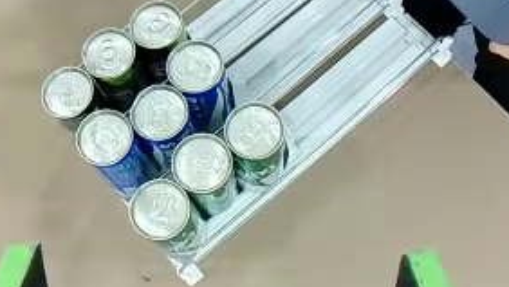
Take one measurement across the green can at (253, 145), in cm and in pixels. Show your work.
Real span: about 4.6 cm
Edge pixels: (232, 151), (285, 138)
Span in pixels = sqrt((285 - 232)^2 + (151 - 138)^2) = 55 px
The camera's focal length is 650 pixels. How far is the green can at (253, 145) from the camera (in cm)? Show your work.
Depth = focal length * real span / span in pixels = 650 * 4.6 / 55 = 54.4 cm
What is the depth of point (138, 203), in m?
0.54
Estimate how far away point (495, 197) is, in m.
0.64
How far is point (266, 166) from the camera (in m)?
0.57
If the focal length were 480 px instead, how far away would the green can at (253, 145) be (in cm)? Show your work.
Depth = focal length * real span / span in pixels = 480 * 4.6 / 55 = 40.1 cm
